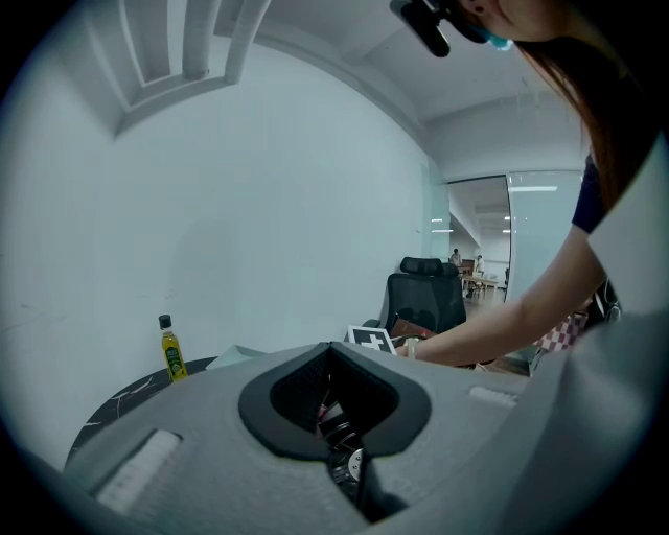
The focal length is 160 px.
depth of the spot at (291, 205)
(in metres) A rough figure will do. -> 0.76 m.
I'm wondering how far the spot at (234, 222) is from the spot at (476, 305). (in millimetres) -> 4570 mm.
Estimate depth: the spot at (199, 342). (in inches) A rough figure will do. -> 22 in.
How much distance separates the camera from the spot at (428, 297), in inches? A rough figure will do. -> 45 in.
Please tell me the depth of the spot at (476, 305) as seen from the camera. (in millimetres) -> 2872 mm.
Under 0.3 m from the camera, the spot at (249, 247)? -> No.
